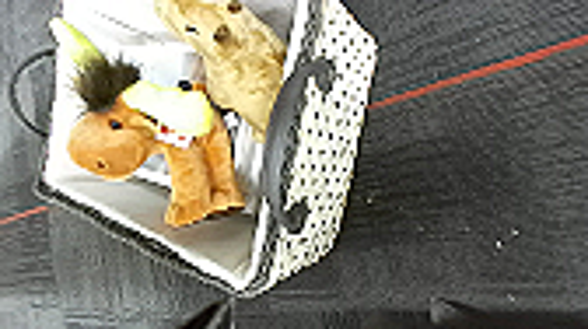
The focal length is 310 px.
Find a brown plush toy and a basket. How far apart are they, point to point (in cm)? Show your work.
Brown plush toy: at (239, 47), depth: about 26.6 cm
Basket: at (243, 250), depth: about 32.4 cm
Offset in the image plane: about 19.3 cm
Depth offset = 32.4 - 26.6 = 5.8 cm
Distance = sqrt(offset in the image plane^2 + depth offset^2) = sqrt(19.3^2 + 5.8^2) = 20.2 cm
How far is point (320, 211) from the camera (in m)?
0.337
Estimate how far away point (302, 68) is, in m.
0.220
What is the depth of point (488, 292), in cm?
32.2
